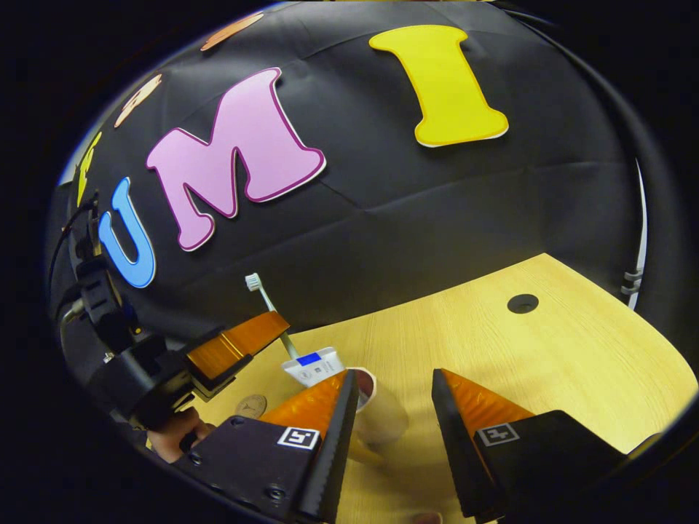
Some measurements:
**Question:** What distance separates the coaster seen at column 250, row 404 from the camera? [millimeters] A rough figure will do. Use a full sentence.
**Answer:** The coaster seen at column 250, row 404 has a depth from the camera of 371 millimetres.

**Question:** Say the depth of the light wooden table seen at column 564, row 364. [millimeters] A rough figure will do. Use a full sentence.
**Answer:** In camera coordinates, the light wooden table seen at column 564, row 364 has a depth of 160 millimetres.

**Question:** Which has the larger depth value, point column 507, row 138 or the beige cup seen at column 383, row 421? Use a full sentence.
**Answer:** As for point column 507, row 138 and the beige cup seen at column 383, row 421, the farther away is point column 507, row 138.

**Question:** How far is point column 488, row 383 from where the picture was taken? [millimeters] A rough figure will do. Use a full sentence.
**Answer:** In this image, the depth of point column 488, row 383 is roughly 208 millimetres.

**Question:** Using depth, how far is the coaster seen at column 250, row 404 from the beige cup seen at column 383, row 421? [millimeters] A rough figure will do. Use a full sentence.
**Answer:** The vector from the coaster seen at column 250, row 404 to the beige cup seen at column 383, row 421 has a length of 337 millimetres.

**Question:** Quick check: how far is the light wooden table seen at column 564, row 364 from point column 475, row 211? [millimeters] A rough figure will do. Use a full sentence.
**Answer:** Taking depth into account, the light wooden table seen at column 564, row 364 and point column 475, row 211 are 312 millimetres apart.

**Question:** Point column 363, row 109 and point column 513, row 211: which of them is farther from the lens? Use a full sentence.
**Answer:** For point column 363, row 109 versus point column 513, row 211, the deeper object is point column 513, row 211.

